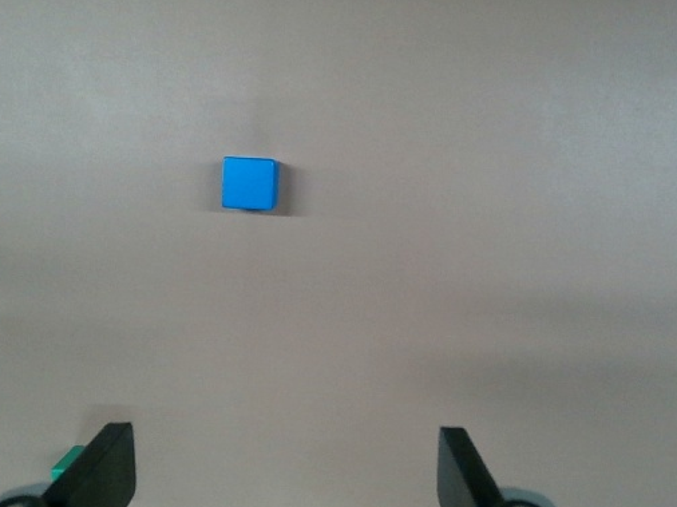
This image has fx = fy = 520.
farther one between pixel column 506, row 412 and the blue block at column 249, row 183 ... Pixel column 506, row 412.
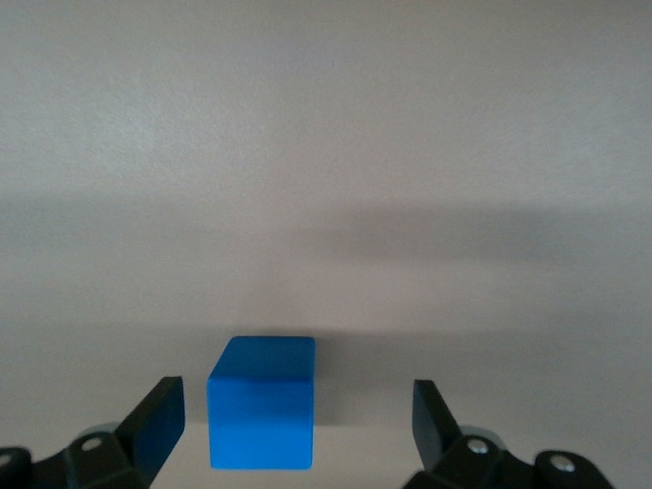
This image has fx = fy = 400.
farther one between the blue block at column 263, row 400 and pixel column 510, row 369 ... Pixel column 510, row 369.
